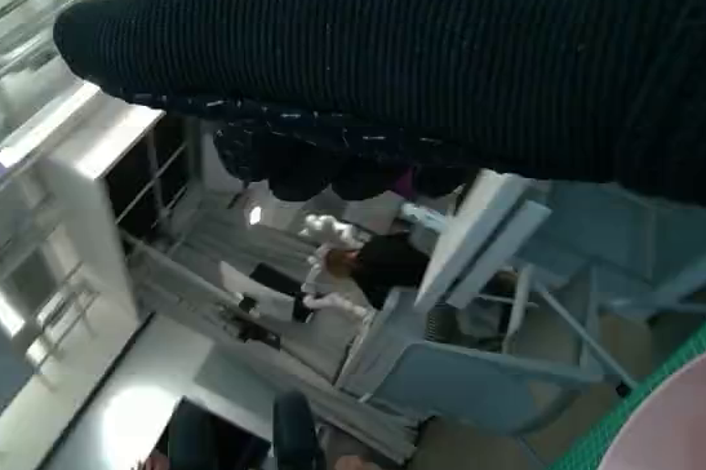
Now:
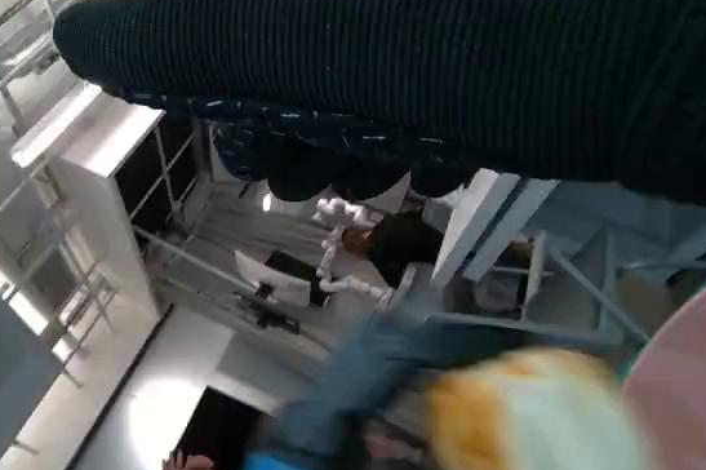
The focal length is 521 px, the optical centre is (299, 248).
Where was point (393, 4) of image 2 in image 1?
on the gripper
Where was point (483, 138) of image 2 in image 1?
on the gripper
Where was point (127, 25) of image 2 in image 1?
on the gripper
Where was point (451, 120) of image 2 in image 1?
on the gripper
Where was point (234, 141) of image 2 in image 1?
on the gripper
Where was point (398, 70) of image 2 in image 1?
on the gripper
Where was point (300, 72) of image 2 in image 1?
on the gripper
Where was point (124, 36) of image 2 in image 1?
on the gripper
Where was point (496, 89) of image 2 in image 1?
on the gripper
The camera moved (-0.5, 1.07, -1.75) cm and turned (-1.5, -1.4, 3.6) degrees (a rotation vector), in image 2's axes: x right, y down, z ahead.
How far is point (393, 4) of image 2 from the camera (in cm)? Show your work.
Same point in image 1: it moves with the camera, so can't triangulate
Estimated depth ≈ 6.1 cm
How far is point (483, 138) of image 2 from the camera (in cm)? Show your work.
Same point in image 1: it moves with the camera, so can't triangulate
Estimated depth ≈ 6.3 cm
